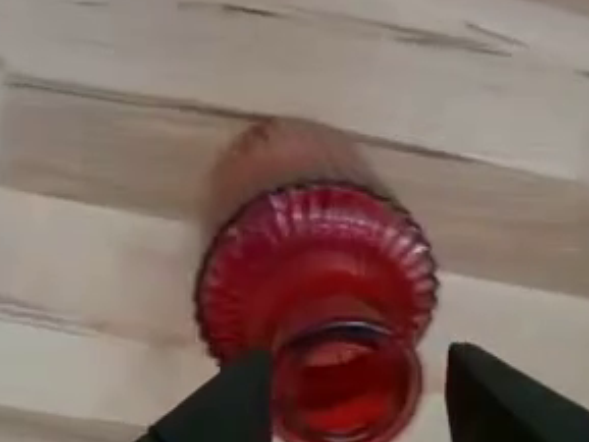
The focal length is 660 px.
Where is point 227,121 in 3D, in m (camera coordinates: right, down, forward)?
(-0.023, -0.034, 0.229)

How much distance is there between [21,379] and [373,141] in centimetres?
16.2

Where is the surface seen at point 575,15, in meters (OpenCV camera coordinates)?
(0.095, -0.070, 0.227)

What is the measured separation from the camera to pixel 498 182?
0.798 feet

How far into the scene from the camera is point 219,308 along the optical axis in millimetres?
150

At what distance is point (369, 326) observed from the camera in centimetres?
12.4

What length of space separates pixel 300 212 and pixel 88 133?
0.357ft

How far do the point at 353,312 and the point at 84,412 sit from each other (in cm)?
17.4

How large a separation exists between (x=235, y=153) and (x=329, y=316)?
0.386 ft

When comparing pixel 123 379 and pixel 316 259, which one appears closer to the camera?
pixel 316 259

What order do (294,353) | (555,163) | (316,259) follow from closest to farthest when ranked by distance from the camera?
(294,353) < (316,259) < (555,163)

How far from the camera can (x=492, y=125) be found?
23.7 centimetres

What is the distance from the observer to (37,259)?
23.8cm

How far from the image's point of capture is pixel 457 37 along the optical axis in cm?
22.6

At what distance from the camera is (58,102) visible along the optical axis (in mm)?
222

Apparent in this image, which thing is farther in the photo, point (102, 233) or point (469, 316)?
point (469, 316)

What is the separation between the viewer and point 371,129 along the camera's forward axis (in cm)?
23.4

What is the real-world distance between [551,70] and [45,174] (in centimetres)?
17.9

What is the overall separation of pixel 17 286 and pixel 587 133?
0.215 m

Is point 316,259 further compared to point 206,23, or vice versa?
point 206,23

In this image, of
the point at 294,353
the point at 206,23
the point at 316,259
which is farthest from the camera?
the point at 206,23

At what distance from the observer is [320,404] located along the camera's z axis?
122 millimetres

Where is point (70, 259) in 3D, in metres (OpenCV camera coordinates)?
(-0.081, 0.014, 0.239)
